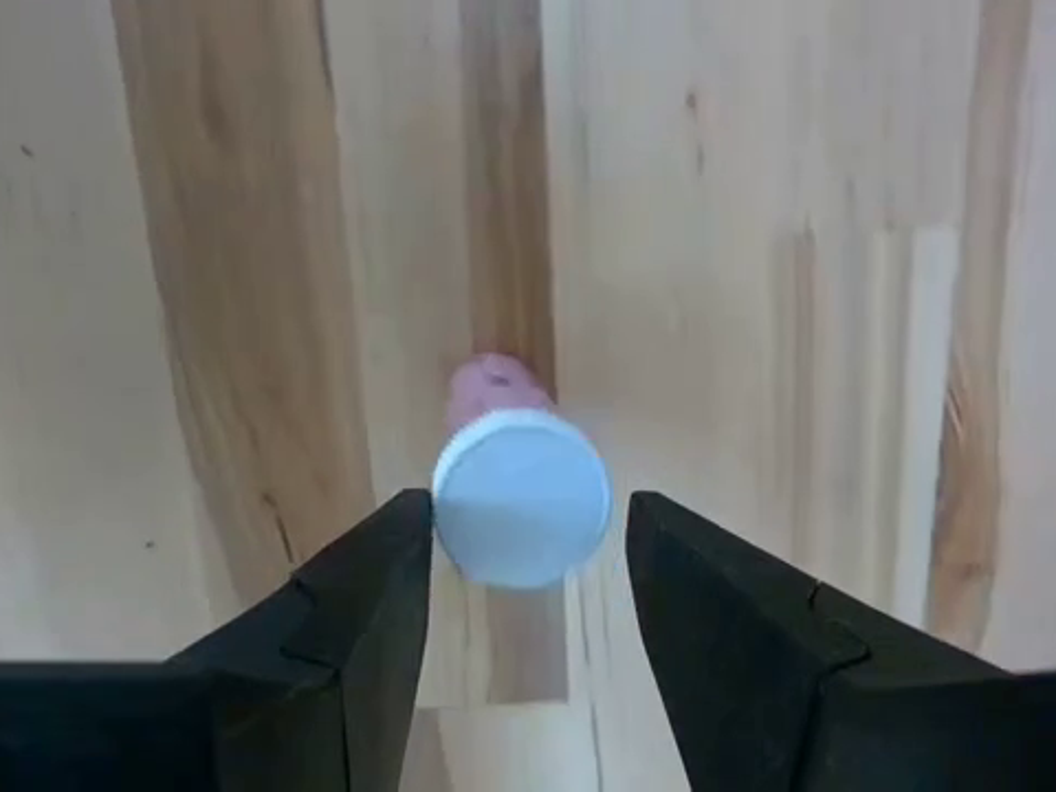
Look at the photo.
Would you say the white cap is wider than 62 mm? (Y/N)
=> N.
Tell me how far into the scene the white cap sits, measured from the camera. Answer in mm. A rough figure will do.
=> 103 mm.
